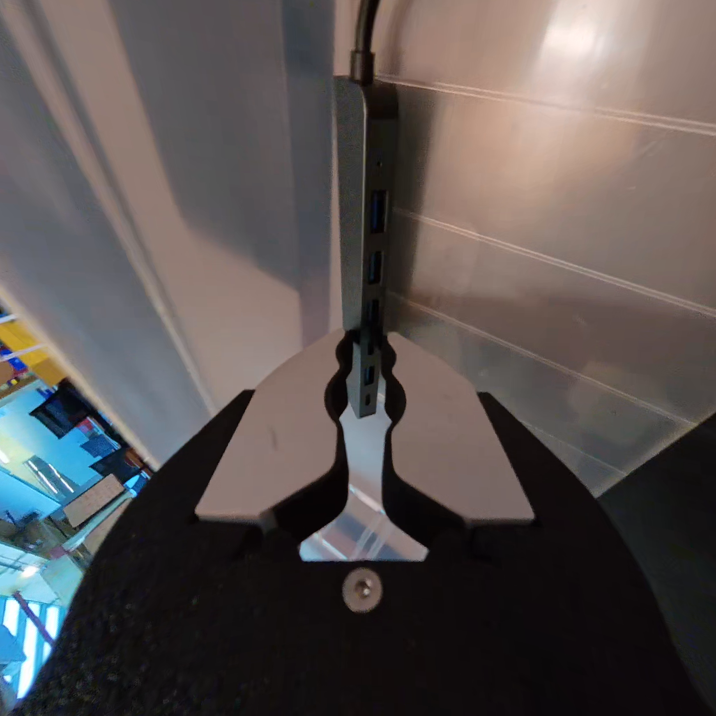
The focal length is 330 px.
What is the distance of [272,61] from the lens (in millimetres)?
113

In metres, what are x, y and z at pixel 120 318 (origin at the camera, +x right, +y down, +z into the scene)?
(-0.249, -0.042, 0.356)

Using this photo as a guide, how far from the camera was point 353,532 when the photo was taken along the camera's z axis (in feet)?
1.09

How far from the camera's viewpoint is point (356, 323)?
0.424 ft

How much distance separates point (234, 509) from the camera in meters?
0.06

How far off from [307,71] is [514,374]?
12.7 cm

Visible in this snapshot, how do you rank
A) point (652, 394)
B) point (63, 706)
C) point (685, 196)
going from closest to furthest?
point (63, 706) < point (685, 196) < point (652, 394)

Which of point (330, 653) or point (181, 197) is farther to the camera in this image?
point (181, 197)

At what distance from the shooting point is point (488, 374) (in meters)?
0.13

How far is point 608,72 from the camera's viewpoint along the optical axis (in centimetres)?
7.0

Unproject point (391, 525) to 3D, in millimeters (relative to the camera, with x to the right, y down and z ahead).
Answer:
(32, 152, 298)

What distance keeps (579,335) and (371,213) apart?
0.250ft

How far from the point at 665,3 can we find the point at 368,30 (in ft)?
0.20

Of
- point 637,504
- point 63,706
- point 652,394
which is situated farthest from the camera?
point 637,504

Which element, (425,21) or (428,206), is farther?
(428,206)

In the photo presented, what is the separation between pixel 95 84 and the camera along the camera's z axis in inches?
7.00

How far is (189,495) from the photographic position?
2.63 inches

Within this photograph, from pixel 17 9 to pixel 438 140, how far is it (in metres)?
0.24

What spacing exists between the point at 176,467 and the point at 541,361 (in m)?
0.12

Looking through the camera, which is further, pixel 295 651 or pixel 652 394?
pixel 652 394

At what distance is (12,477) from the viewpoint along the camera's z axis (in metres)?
4.99

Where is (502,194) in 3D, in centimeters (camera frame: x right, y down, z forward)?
(4.2, -4.7, 9.4)

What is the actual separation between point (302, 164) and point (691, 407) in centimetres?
15.4
